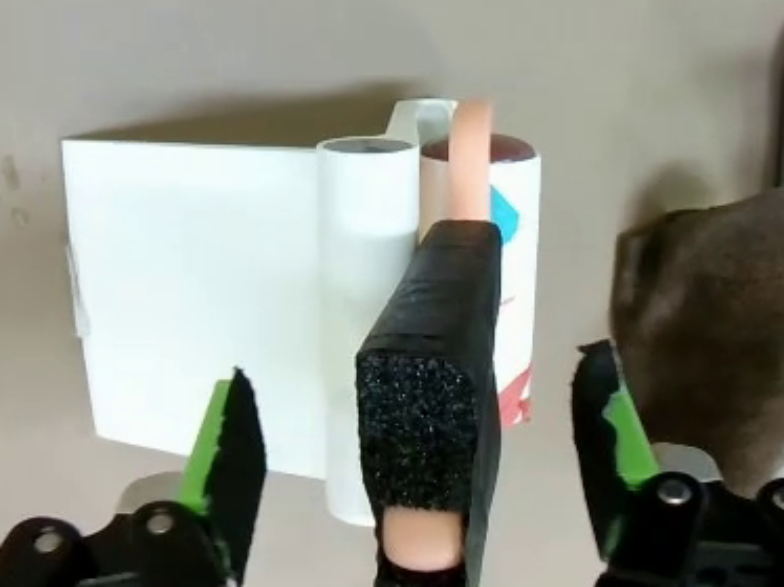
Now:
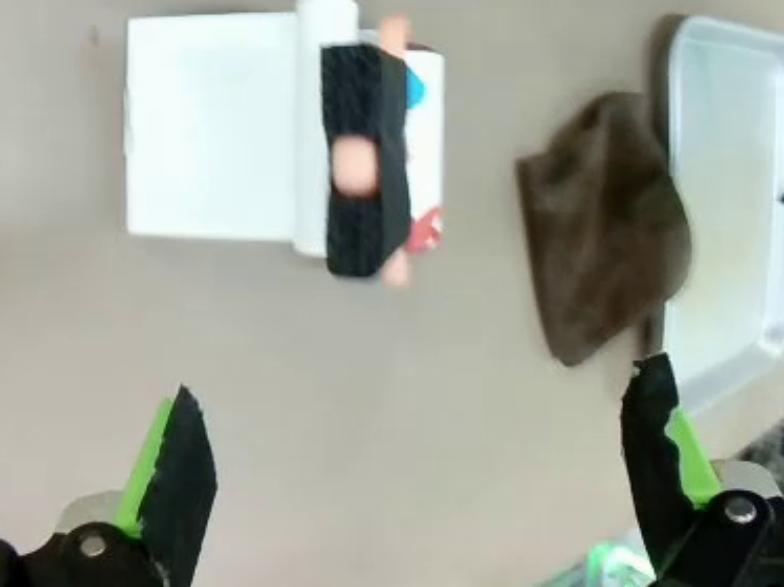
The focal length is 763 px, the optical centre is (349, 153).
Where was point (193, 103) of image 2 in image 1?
[167, 279]
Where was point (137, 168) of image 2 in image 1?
[97, 356]
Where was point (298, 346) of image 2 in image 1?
hidden
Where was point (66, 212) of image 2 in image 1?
[5, 418]
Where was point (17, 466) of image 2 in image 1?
out of view
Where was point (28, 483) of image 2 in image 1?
out of view
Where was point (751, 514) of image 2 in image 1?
on the gripper
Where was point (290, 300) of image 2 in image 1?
hidden
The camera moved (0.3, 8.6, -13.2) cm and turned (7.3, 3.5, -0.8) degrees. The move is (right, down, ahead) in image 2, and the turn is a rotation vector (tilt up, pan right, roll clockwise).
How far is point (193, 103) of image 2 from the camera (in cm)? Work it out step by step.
Match in image 1: (167, 279)
Lens distortion: small
Corrected for the turn = (167, 279) rotated by (-7.3, -3.5, 0.8) degrees = (108, 382)
Shift in y = 382 - 103 = 279 px
Pixels from centre = 382 - 153 = 229 px
Depth = (focal length × move down - pixels from centre × move ahead) / shift = (763 × 8.6 - 229 × (-13.2)) / 279 = (6561.8 - (-3022.8)) / 279 = 9584.6 / 279 = 34.4 cm
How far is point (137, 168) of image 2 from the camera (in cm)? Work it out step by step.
Match in image 1: (97, 356)
Lens distortion: too large to triangulate
Estimated depth ≈ 34.9 cm
